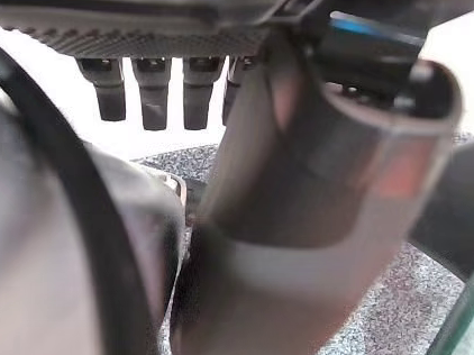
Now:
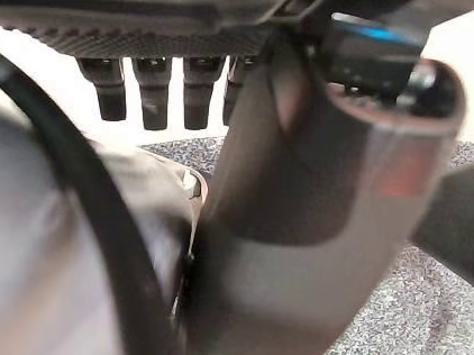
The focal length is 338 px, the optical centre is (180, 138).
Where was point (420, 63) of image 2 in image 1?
on the gripper
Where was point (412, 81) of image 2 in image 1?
on the gripper
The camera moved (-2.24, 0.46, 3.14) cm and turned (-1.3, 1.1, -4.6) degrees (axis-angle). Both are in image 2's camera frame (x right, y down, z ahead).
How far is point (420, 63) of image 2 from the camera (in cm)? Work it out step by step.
Same point in image 1: it moves with the camera, so can't triangulate
Depth ≈ 6.2 cm
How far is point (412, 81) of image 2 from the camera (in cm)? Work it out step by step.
Same point in image 1: it moves with the camera, so can't triangulate
Depth ≈ 6.3 cm
